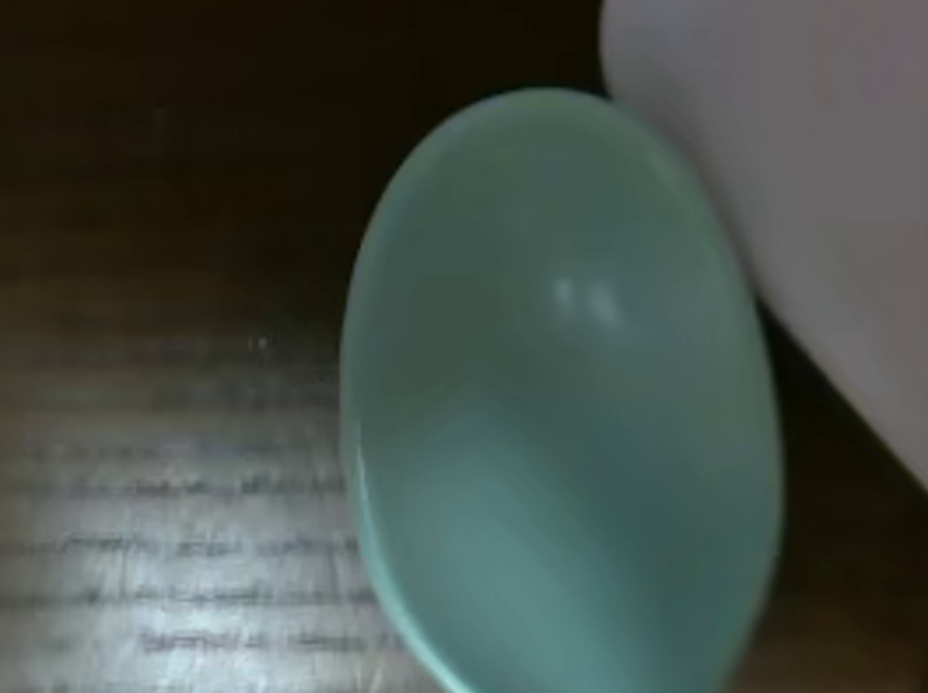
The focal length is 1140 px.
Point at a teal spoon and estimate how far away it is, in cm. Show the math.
Position in the image: (558, 386)
Edges: (393, 617), (754, 617)
Size in the image = 754 - 393 = 361 px
Actual size ≈ 2.9 cm
Depth = focal length * actual size / size in the image = 1140 * 2.9 / 361 = 9.2 cm
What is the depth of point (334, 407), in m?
0.095
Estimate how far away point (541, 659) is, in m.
0.094
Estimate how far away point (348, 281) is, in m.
0.090
